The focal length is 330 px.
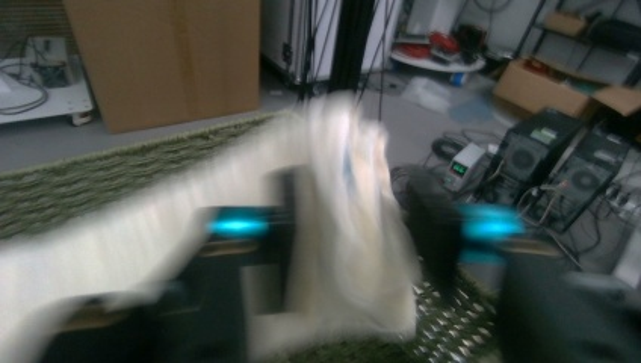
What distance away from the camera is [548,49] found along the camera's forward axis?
8.248ft

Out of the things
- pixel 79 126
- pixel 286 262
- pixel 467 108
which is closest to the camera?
pixel 286 262

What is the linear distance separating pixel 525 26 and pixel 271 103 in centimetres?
212.6

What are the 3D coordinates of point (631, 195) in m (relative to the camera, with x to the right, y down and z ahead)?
(1.551, 0.068, 1.620)

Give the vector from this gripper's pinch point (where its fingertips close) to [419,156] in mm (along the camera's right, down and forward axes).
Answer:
(520, -144, 1620)

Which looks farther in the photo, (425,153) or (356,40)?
(425,153)

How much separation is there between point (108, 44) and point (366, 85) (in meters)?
1.566

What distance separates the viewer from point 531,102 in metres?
2.077

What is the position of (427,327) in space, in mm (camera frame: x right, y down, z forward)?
(76, 103, 231)

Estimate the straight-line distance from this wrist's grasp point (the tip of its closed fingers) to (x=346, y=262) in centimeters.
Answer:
2.1

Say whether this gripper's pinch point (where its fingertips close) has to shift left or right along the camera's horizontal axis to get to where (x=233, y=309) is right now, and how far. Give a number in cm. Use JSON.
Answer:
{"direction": "left", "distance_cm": 2.4}

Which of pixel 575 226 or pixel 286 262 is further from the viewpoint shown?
pixel 575 226

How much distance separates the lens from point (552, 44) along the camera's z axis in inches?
97.76

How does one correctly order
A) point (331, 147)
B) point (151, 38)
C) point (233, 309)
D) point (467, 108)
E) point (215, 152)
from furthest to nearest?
point (467, 108) → point (151, 38) → point (215, 152) → point (331, 147) → point (233, 309)

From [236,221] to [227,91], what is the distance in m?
1.801

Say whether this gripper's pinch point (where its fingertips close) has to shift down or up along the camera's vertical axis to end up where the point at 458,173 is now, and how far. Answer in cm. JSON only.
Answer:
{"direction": "up", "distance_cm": 4.8}

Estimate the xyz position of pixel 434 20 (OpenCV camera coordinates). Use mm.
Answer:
(909, -1275, 2569)

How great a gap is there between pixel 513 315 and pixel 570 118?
1729 mm

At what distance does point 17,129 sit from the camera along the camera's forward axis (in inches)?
56.84

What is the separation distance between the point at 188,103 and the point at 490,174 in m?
1.465

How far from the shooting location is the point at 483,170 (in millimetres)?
1436

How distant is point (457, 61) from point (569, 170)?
156.9 centimetres

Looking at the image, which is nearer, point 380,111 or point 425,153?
point 425,153

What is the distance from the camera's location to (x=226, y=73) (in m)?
1.674

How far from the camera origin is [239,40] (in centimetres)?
161.1

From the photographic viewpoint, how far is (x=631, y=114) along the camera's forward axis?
1.815 metres

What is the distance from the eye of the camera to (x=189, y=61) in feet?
5.006
